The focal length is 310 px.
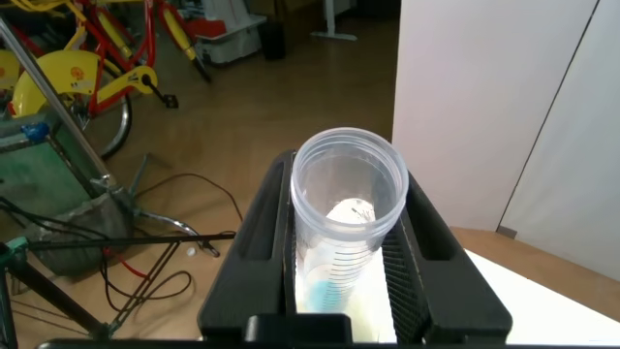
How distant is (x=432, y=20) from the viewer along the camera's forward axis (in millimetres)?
775

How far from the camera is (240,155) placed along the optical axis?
1772 millimetres

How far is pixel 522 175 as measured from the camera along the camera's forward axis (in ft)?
3.142

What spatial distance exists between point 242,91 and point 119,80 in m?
0.817

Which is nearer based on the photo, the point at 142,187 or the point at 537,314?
the point at 537,314

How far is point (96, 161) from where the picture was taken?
3.686 ft

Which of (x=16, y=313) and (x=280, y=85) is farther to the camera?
(x=280, y=85)

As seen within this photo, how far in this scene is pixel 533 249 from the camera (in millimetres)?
1075

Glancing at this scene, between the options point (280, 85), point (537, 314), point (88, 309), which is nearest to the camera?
point (537, 314)

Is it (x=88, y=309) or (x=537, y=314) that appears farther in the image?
(x=88, y=309)

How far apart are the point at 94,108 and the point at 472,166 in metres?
1.831

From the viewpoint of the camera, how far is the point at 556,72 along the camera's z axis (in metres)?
0.761

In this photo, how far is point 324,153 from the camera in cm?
10.2

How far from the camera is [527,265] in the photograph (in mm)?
1039

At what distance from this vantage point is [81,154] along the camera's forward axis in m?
1.200

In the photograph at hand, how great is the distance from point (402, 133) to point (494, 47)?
346mm

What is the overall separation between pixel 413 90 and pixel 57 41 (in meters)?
2.236

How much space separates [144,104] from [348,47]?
5.689ft

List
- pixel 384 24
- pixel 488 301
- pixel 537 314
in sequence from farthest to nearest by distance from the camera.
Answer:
pixel 384 24
pixel 537 314
pixel 488 301

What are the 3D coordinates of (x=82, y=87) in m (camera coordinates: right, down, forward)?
(-1.154, -0.446, 1.614)

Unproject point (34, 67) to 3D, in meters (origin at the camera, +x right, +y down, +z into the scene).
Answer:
(-0.779, -0.305, 0.893)

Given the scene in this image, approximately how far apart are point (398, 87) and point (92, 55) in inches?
65.07

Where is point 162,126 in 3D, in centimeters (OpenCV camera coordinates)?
(-96.9, -31.9, 212.5)
